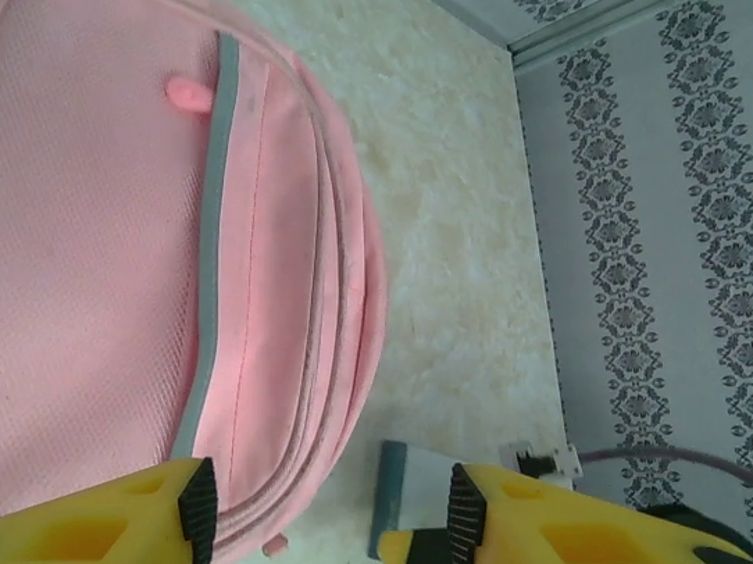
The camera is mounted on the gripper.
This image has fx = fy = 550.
1. how do i move the hand so it points straight at the teal binding strip at column 229, row 49, left/right and up/down
Left 51 mm, then up 61 mm.
2. What about the bag at column 139, row 281, within 380 mm of the jaw tips? True or false?
True.
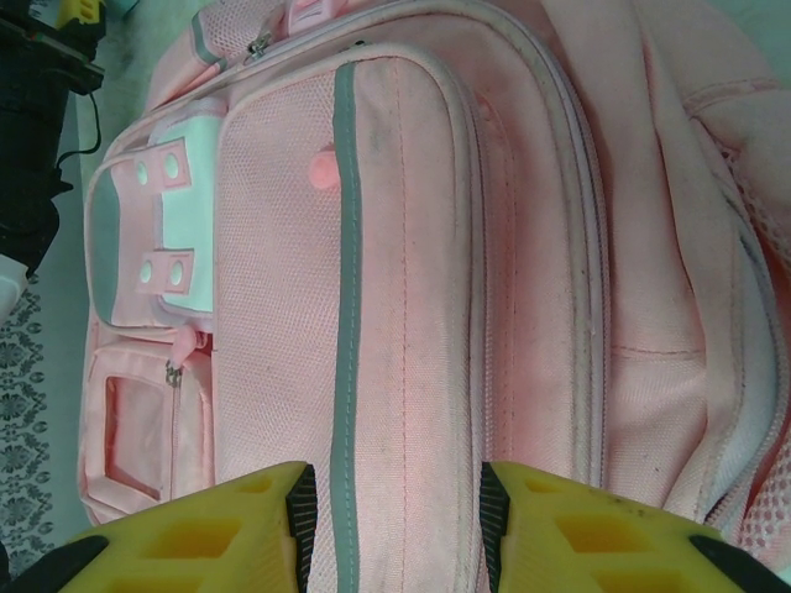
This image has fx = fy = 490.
3. how do i move the hand so it points straight at the pink student bag at column 446, row 235, left/right and up/down
Right 15 mm, then up 26 mm.
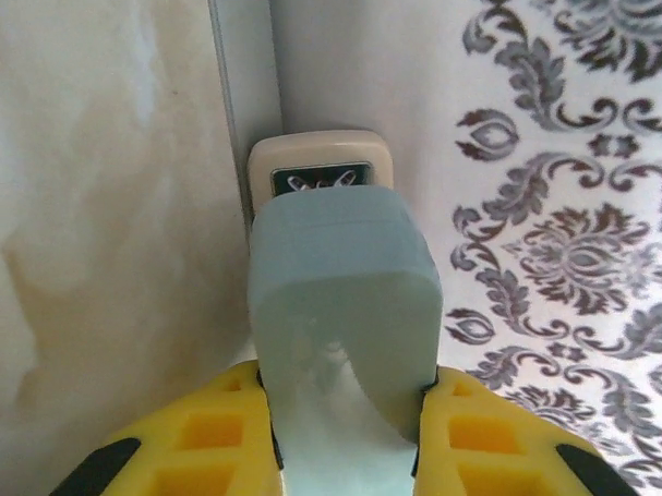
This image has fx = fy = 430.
4. how do i move the hand so it points straight at the cream plastic block at column 299, row 152, left/right and up/down
Left 12 mm, then up 44 mm.
